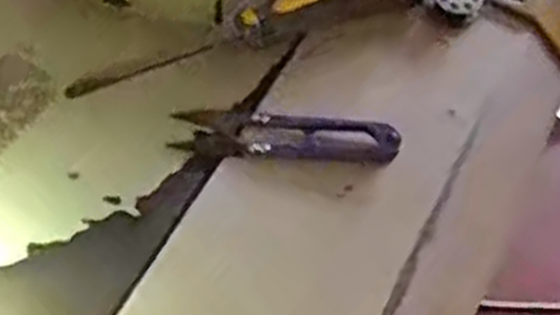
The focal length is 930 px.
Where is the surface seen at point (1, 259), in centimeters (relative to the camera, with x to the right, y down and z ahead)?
(-11.3, 4.1, 37.5)

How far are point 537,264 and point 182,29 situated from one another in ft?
3.246

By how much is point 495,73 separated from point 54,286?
0.805ft

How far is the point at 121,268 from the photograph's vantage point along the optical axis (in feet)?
1.254

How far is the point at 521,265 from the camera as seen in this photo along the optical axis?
132.8 cm

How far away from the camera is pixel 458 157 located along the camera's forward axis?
42.4 cm

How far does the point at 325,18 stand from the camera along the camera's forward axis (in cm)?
46.4

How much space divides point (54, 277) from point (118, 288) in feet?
0.086

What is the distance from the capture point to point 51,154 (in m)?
0.407

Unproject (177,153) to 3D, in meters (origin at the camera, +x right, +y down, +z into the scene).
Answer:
(-0.046, -0.002, 0.413)

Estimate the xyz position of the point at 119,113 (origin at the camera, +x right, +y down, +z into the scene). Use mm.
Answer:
(-73, -20, 420)

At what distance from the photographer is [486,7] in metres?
0.472

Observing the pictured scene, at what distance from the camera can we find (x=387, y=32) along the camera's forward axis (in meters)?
0.466

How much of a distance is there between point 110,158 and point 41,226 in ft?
0.142

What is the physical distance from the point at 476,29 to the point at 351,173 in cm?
11.7

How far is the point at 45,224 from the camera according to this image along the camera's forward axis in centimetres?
38.6

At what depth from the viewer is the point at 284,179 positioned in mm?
412
